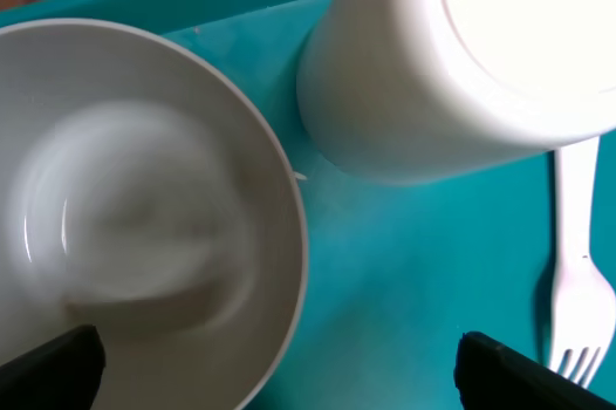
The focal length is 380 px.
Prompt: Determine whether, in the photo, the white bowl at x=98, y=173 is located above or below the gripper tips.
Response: In the photo, the white bowl at x=98, y=173 is above the gripper tips.

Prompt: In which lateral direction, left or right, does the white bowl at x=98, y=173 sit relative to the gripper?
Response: I'm going with left.

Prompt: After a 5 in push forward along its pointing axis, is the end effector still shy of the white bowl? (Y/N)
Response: N

